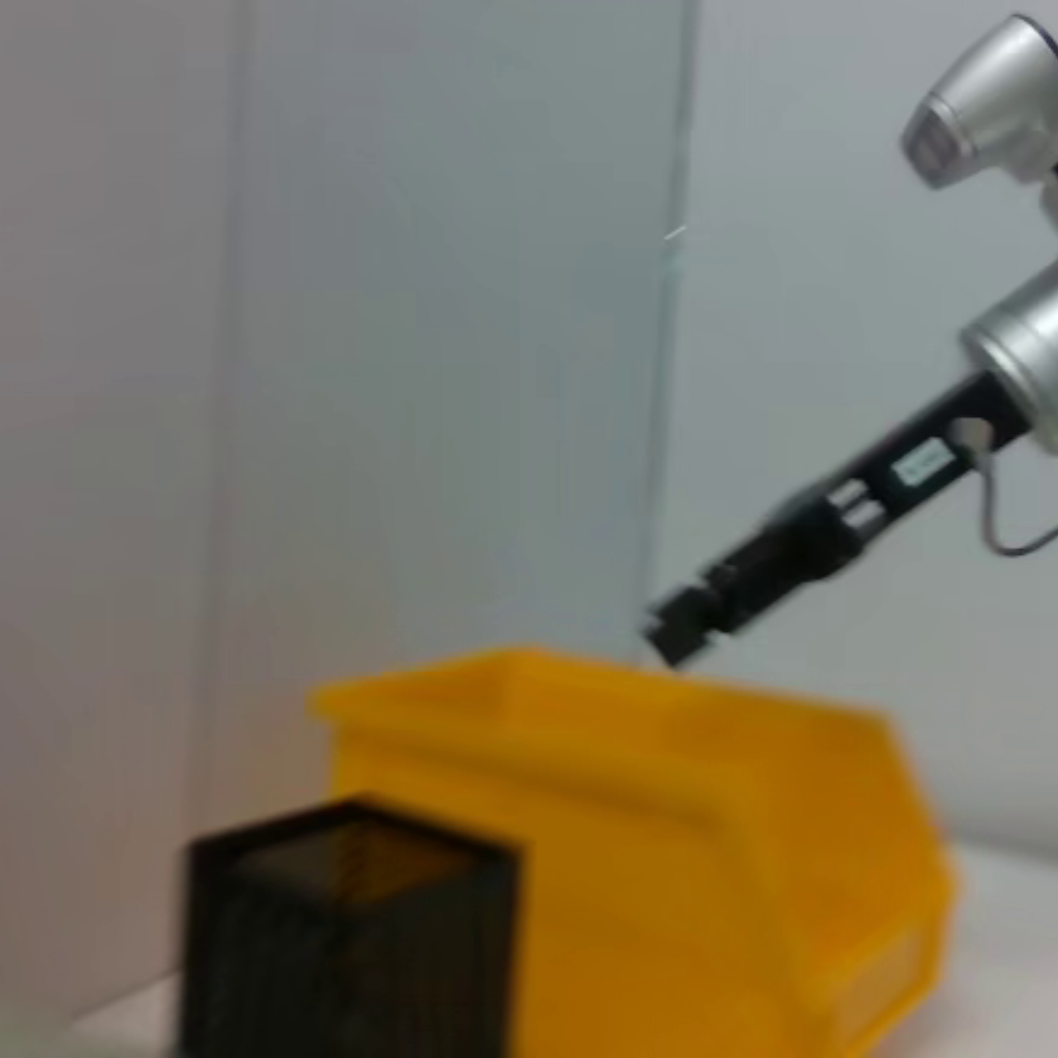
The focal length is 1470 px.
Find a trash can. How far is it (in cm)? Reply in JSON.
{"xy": [682, 844], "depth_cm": 48.6}
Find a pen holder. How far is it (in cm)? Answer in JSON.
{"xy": [346, 940], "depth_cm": 38.5}
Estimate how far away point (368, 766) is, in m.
0.562
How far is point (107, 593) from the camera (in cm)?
55.4
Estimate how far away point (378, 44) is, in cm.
65.8
